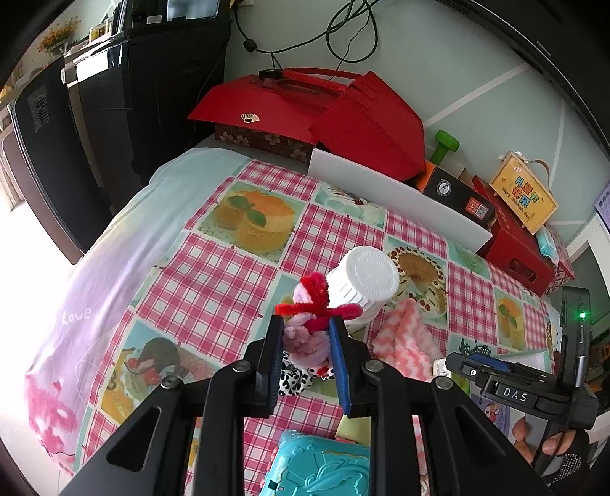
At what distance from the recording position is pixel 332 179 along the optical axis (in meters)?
0.417

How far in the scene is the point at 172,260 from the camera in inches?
9.68

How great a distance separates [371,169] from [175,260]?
1.138 feet

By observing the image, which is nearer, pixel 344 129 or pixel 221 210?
pixel 221 210

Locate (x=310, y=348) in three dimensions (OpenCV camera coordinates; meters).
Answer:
(0.004, 0.044, 0.114)

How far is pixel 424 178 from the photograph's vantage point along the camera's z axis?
36.4 cm

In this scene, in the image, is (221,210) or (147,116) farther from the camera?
(147,116)

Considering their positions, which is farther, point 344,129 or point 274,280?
point 344,129

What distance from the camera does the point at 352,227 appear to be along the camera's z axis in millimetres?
331

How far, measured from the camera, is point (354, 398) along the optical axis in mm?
65

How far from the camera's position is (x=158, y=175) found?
0.324 meters

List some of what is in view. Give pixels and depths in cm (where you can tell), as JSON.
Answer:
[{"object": "checked tablecloth", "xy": [229, 275], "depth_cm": 25.8}, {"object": "teal box", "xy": [324, 466]}]

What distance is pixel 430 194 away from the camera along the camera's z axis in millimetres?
369

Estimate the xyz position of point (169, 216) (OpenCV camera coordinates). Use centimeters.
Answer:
(-18.3, -6.2, 27.9)

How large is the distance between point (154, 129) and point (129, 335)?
1.465ft

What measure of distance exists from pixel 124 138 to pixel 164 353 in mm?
486

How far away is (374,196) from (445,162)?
0.374 meters

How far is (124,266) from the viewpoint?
0.738ft
